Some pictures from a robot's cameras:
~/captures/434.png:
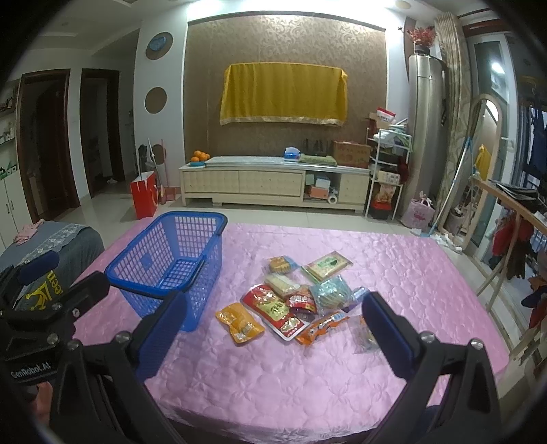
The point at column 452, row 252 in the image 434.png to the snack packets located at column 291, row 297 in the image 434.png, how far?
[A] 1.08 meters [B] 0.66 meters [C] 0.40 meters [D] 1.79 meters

D

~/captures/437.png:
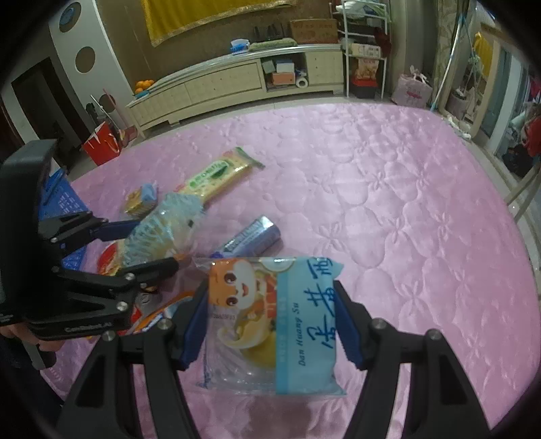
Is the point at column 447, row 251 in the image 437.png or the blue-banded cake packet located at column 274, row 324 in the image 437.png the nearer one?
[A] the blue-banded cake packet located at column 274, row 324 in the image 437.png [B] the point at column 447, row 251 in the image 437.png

A

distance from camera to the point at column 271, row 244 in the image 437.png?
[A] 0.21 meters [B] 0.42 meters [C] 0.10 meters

A

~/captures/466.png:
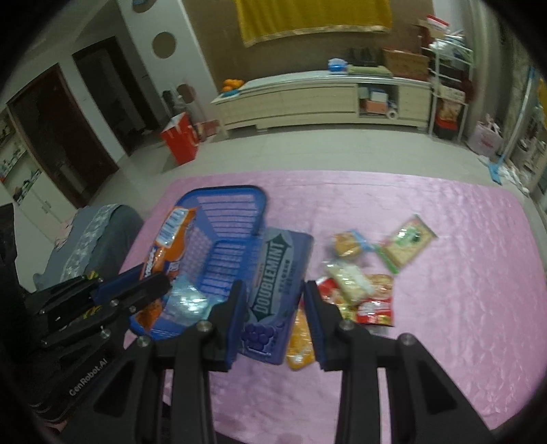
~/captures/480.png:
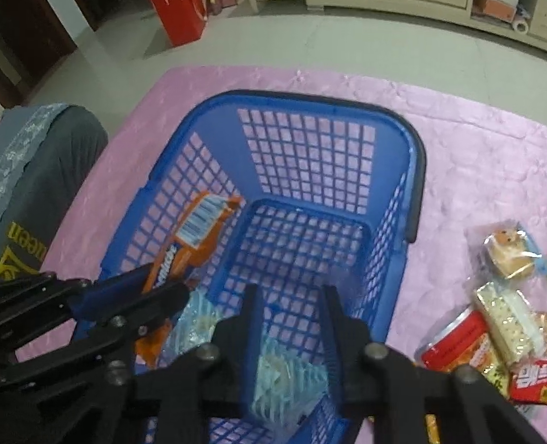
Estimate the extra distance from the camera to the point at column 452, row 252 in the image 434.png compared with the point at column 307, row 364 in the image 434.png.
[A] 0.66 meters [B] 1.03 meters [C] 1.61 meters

B

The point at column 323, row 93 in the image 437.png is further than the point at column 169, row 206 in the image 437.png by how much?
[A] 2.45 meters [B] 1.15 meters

B

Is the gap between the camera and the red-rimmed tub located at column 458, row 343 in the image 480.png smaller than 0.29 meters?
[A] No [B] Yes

B

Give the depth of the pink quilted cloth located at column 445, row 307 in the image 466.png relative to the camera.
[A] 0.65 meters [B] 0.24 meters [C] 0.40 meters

B

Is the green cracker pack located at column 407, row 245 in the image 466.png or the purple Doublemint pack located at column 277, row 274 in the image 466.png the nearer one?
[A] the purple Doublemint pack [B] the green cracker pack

A

